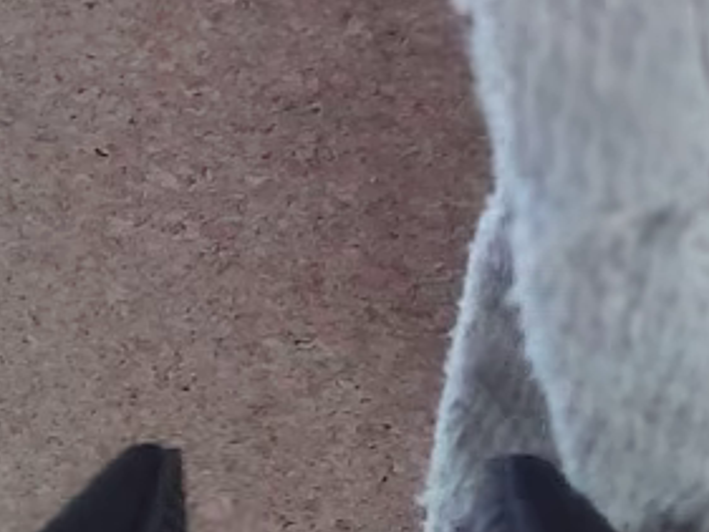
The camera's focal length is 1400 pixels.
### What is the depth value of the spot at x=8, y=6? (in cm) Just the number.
16.5

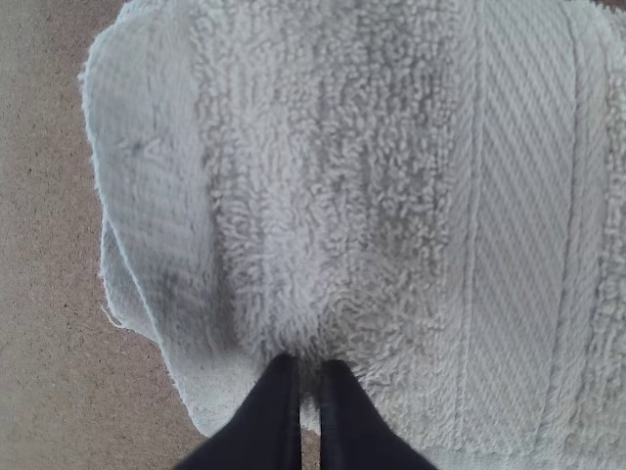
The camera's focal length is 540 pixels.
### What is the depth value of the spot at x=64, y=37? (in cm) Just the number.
16.3

